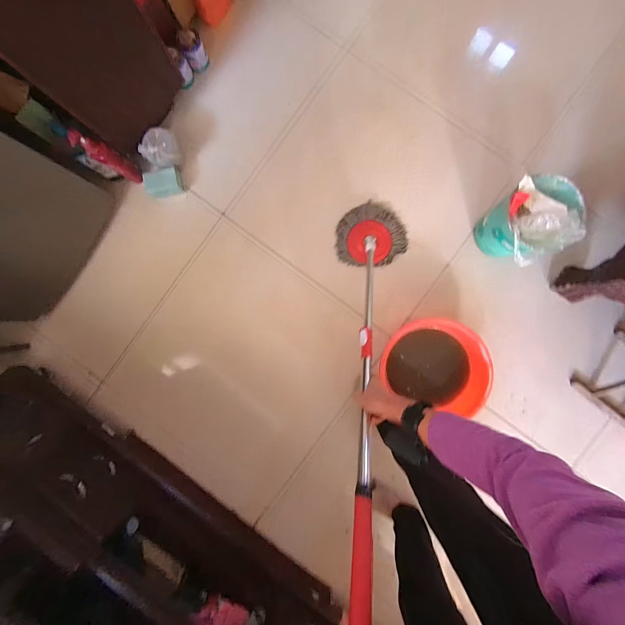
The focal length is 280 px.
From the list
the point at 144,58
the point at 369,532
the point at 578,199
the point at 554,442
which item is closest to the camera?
the point at 369,532

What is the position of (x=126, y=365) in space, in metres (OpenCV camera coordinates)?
(-0.780, 0.221, 1.177)

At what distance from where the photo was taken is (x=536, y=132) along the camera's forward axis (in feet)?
3.477

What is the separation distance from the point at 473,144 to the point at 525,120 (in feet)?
0.676

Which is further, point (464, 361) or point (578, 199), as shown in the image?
point (464, 361)

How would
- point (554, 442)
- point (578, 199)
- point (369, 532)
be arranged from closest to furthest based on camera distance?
point (369, 532) → point (578, 199) → point (554, 442)

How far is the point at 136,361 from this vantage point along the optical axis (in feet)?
3.945

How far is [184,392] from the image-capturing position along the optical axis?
1352 millimetres

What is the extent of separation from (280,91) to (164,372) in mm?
1283

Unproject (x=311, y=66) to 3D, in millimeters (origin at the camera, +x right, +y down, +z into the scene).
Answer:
(-2, -951, 1086)

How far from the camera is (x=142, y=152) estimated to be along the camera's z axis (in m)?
1.001

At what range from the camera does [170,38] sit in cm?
95.5

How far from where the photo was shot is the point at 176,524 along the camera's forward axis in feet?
3.449

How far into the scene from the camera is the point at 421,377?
1.035 meters

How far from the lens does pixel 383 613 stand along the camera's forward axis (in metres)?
0.994

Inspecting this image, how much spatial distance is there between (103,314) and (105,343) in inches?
5.09

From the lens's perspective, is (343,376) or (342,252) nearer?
(342,252)

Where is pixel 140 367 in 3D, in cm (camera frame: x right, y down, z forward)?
(-75.0, 23.9, 122.2)

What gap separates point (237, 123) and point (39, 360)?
1.279 m

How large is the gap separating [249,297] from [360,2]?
1.298m

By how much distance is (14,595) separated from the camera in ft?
2.108

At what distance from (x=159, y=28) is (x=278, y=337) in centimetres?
124.0
